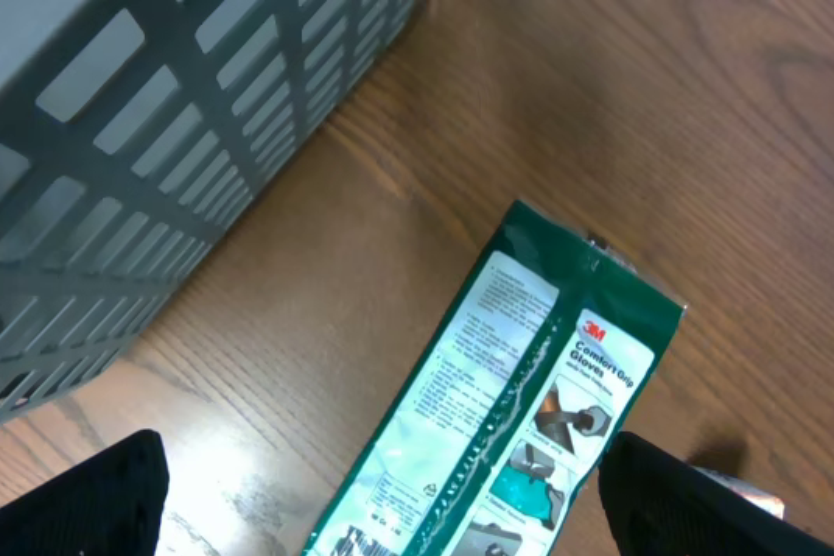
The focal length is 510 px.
Query: Scanning the camera image from right to left, does the packet at (540, 357) show up later than the gripper?
a) no b) yes
Result: a)
Query: If the packet at (540, 357) were moved across to the opposite side of the gripper, which way would it go in the image, left or right?
a) right b) left
Result: b)
